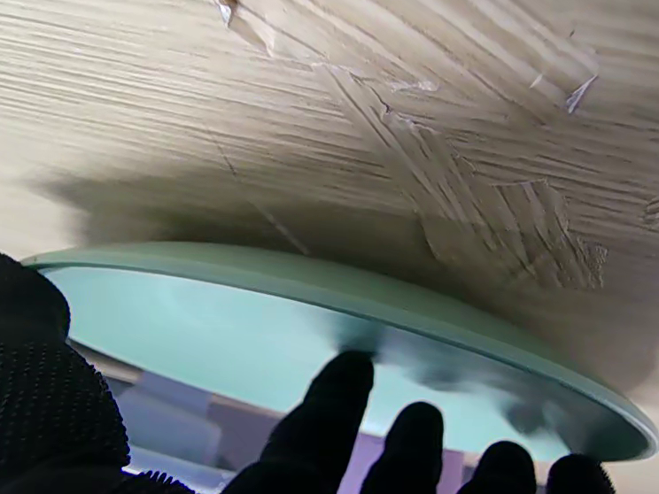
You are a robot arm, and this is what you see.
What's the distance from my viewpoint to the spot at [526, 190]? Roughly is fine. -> About 71 mm from the camera.
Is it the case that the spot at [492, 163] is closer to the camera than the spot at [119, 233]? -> Yes
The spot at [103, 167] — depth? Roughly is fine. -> It's roughly 100 mm from the lens.
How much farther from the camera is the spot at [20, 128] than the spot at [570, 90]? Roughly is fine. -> By about 42 mm.
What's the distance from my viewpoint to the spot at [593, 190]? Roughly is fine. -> 67 mm from the camera.
